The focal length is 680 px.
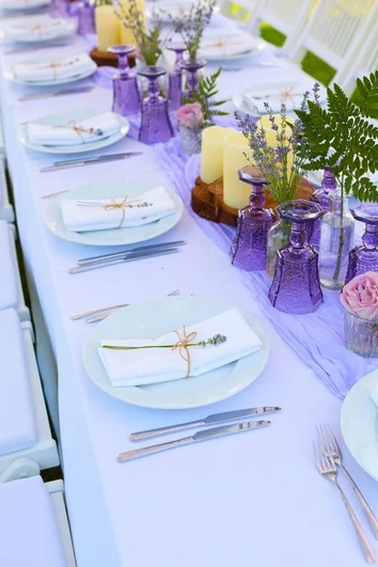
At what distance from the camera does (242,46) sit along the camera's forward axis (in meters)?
2.27

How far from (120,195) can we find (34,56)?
4.23 ft

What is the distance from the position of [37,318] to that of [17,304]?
0.28m

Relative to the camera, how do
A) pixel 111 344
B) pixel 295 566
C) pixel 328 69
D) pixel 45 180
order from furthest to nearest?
pixel 328 69, pixel 45 180, pixel 111 344, pixel 295 566

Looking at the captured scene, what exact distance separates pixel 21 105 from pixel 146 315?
1.21 m

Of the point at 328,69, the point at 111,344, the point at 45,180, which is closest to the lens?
the point at 111,344

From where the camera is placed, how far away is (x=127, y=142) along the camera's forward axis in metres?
1.75

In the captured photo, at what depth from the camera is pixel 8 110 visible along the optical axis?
2.13 metres

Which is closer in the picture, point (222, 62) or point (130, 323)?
point (130, 323)

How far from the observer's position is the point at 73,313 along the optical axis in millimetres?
1110

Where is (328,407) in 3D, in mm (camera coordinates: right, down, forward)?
(183, 162, 895)

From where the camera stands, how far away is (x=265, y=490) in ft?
2.57

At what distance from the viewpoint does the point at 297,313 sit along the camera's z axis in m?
1.08

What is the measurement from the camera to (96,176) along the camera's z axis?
1.56 meters

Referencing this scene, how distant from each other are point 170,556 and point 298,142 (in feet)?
2.12

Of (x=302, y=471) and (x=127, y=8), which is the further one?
(x=127, y=8)

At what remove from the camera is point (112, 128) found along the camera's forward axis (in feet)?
5.64

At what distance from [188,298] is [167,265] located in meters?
0.19

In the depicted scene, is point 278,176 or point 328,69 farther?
point 328,69

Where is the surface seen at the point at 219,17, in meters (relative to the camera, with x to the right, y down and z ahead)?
(0.12, -1.08, 2.75)

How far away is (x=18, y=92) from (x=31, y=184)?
27.5 inches

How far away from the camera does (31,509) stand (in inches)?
41.1

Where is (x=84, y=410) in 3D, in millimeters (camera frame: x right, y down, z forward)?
(-138, 169, 911)
